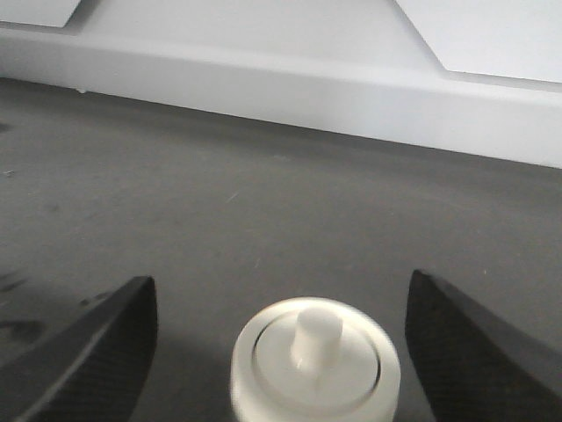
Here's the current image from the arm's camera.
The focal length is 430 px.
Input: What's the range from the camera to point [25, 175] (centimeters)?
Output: around 56.9 cm
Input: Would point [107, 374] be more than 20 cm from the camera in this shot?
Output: no
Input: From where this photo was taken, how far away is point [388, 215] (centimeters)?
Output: around 52.2 cm
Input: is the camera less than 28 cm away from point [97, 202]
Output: no
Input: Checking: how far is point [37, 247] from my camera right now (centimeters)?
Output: around 42.6 cm
